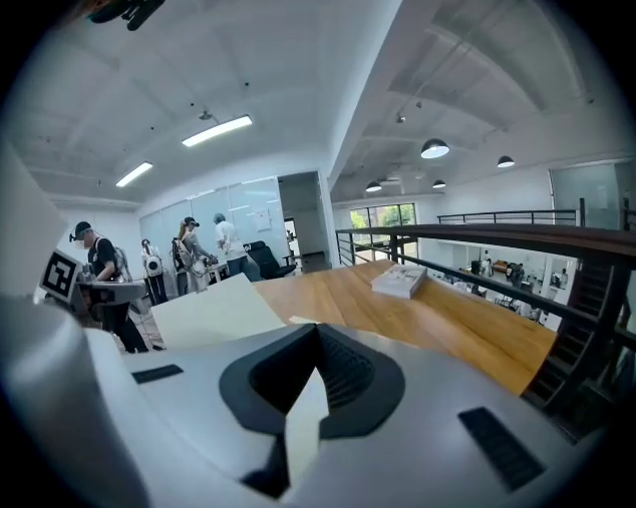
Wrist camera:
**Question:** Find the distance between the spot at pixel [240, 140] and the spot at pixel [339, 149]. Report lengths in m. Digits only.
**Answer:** 2.42

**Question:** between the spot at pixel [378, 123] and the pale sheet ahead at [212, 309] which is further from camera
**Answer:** spot at pixel [378, 123]

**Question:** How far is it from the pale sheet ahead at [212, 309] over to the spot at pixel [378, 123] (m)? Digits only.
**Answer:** 4.27

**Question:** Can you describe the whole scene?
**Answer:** A grey and black gripper is in front of a wooden table in a bright, white-walled upper-floor room. Several people are standing and working on the left, while a dark railing on the right overlooks a lower area with equipment. Pale sheets and a small white box-like object are on or near the table.

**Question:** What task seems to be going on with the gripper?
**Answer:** The gripper seems to be handling a pale sheet, perhaps paper, at a wooden table.

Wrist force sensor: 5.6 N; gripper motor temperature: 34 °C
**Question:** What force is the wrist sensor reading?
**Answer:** 5.6 N

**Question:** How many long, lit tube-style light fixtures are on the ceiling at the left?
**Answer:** There are two long lit fixtures on the ceiling at the left.

